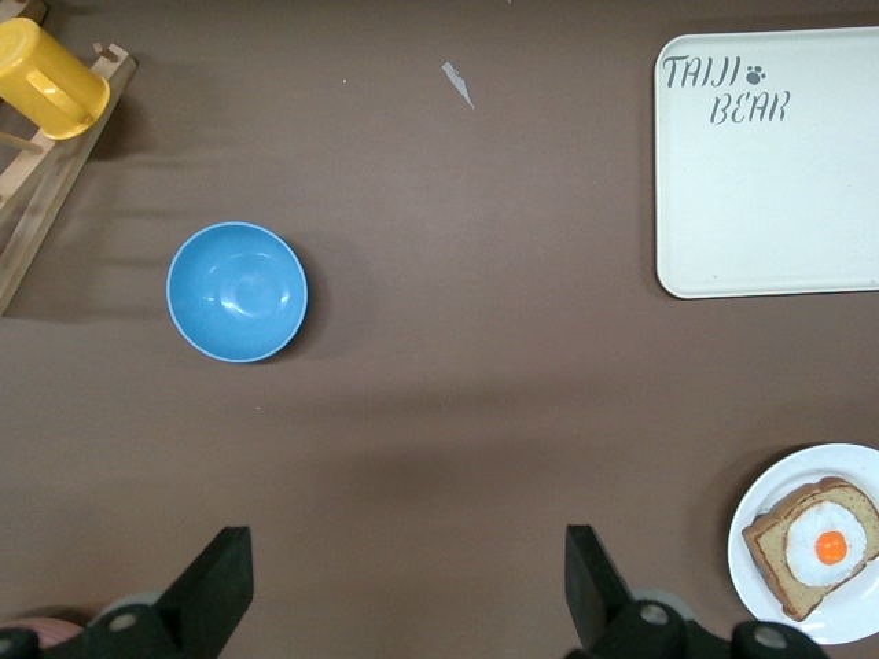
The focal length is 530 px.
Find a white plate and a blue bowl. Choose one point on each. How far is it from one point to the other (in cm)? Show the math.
White plate: pixel (767, 117), depth ≈ 54.4 cm
Blue bowl: pixel (236, 291), depth ≈ 54.3 cm
Difference in the image plane ≈ 57.5 cm
Depth difference = 54.4 − 54.3 = 0.1 cm
Straight-line distance = √(difference in the image plane² + depth difference²) = √(57.5² + 0.1²) = 57.5 cm
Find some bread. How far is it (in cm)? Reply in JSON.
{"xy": [767, 541], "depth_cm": 54.7}
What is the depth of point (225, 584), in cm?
13.3
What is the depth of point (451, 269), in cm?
55.6
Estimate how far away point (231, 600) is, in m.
0.136
